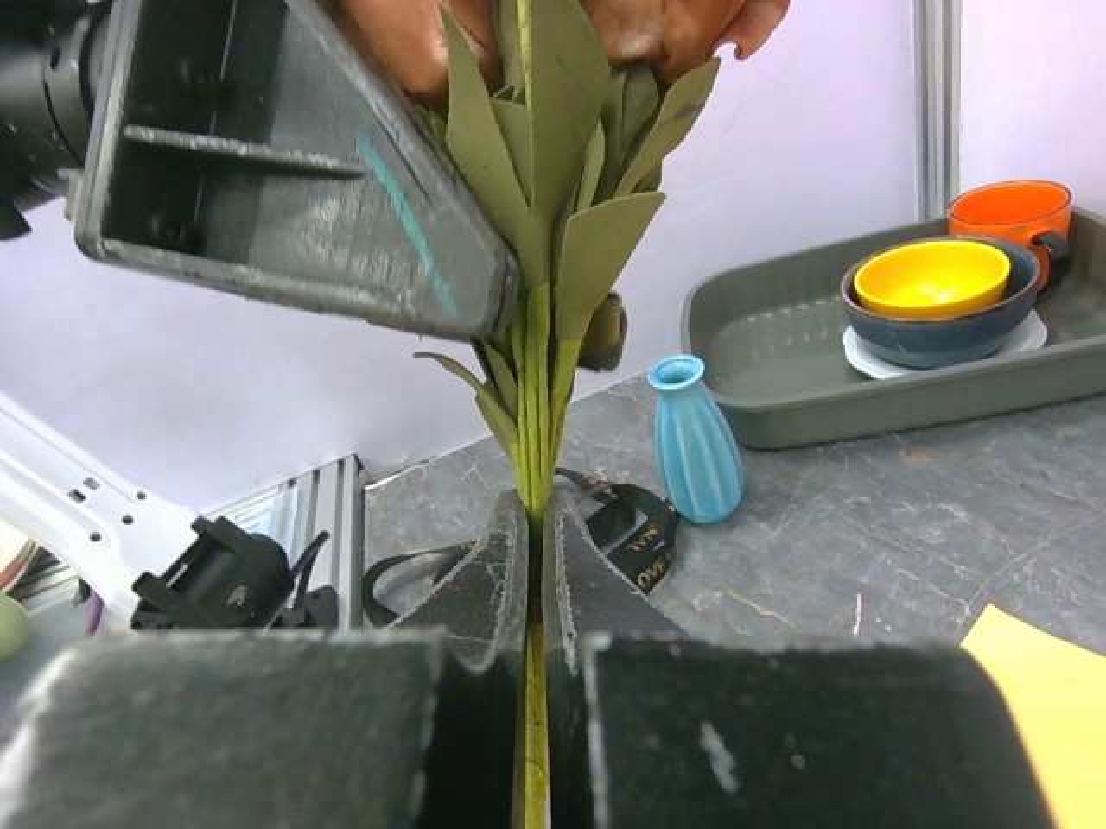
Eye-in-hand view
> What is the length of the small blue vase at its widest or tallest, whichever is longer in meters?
0.124
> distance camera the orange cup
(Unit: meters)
0.560
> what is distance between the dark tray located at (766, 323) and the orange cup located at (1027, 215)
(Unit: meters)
0.236
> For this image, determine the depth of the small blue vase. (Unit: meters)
0.468
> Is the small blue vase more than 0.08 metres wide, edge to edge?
No
